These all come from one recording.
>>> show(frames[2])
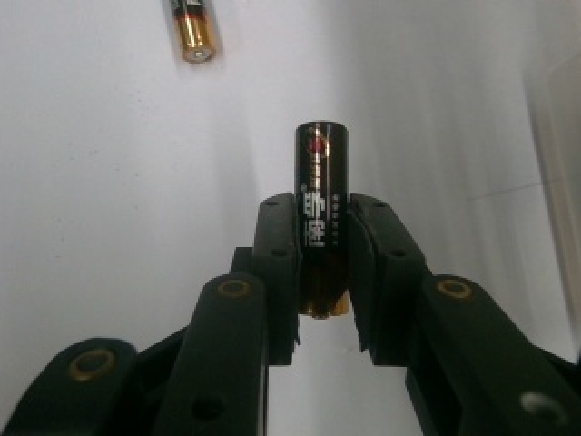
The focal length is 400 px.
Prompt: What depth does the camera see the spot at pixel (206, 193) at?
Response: approximately 163 mm

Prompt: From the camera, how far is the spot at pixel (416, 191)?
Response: approximately 165 mm

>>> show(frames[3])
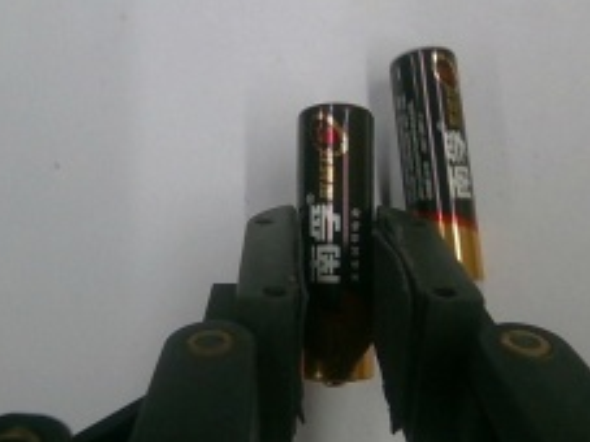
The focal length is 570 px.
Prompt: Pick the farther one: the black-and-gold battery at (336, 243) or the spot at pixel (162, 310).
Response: the spot at pixel (162, 310)

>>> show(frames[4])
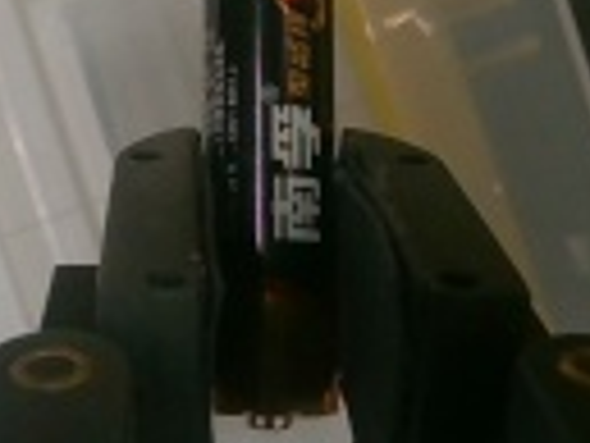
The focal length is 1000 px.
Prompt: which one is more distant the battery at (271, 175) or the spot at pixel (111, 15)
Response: the spot at pixel (111, 15)

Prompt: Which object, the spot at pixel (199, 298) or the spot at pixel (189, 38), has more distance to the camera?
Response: the spot at pixel (189, 38)

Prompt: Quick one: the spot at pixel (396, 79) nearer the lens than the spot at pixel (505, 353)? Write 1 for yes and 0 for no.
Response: 0

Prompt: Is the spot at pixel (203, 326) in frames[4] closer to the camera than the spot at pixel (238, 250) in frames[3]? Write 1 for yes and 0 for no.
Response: 1

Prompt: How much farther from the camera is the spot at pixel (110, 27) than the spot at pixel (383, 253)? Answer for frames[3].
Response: approximately 40 mm

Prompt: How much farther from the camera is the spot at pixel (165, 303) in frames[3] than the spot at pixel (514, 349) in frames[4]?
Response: 42 mm

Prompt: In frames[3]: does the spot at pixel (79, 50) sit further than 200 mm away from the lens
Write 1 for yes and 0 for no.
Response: 0

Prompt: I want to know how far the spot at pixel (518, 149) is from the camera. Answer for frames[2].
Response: approximately 166 mm

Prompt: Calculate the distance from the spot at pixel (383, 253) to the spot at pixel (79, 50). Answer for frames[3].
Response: approximately 87 mm

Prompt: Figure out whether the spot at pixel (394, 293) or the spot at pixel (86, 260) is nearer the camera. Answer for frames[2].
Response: the spot at pixel (394, 293)

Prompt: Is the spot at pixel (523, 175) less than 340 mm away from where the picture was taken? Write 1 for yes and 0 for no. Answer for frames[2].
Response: 1

